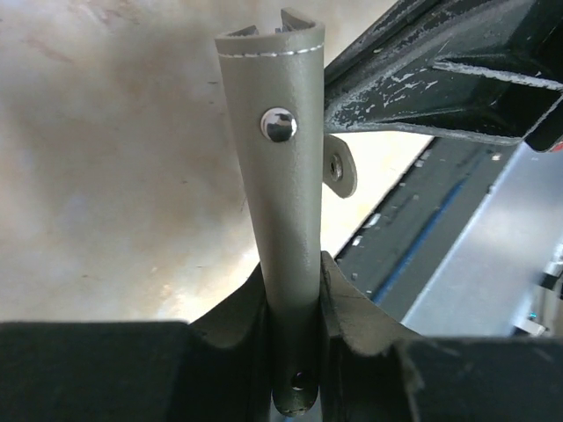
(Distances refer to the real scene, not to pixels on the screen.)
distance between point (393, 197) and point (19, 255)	21.1 cm
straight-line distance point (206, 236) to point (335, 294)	8.3 cm
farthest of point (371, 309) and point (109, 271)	point (109, 271)
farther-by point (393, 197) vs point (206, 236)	9.0 cm
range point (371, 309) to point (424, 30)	7.2 cm
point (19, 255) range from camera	12.2 cm
